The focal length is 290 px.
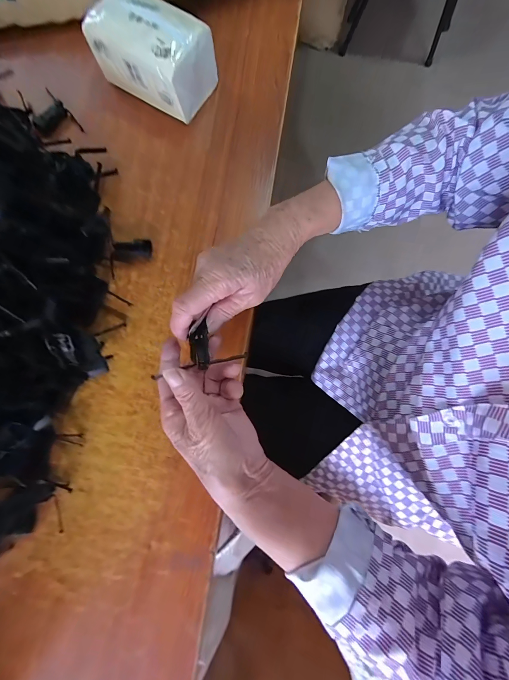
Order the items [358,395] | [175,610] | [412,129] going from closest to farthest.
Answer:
[412,129] → [175,610] → [358,395]

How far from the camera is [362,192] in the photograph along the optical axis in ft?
0.86

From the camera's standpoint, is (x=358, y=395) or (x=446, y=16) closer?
(x=358, y=395)

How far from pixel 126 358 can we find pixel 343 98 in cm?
154.4

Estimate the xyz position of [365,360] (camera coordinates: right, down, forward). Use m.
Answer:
(0.152, 0.028, 0.387)

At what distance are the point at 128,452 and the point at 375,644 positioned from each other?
0.28 metres

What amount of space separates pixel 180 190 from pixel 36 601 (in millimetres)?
486

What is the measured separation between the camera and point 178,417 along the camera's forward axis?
0.838 feet

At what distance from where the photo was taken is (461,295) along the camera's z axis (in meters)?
0.23

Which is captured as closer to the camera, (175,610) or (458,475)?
(458,475)

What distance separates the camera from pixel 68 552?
12.62 inches

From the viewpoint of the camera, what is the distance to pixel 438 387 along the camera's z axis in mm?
257

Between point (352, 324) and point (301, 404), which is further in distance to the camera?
point (301, 404)

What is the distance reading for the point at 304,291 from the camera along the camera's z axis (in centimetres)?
93.8

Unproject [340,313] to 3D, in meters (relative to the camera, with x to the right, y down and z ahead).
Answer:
(0.156, -0.048, 0.507)

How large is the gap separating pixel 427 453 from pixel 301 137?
1.67 meters

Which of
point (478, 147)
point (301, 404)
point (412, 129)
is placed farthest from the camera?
point (301, 404)

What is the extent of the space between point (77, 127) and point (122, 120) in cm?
6.1

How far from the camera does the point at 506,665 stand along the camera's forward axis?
179 millimetres

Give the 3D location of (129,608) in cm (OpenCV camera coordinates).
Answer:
(-12.9, 27.6, 31.1)

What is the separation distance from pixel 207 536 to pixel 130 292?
0.29m

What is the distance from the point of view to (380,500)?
396 mm

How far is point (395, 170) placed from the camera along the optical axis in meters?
0.26
